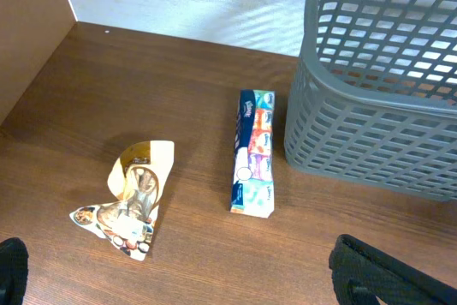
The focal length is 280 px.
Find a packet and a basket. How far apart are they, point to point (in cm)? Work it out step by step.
Packet: pixel (120, 221), depth: about 47.6 cm
Basket: pixel (375, 127), depth: about 37.2 cm
Gap across the image: about 40.1 cm
Depth gap = 47.6 - 37.2 = 10.4 cm
Distance = sqrt(gap across the image^2 + depth gap^2) = sqrt(40.1^2 + 10.4^2) = 41.4 cm
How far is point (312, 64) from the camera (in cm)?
33.2
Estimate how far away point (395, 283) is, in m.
0.07
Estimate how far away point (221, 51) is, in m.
0.74
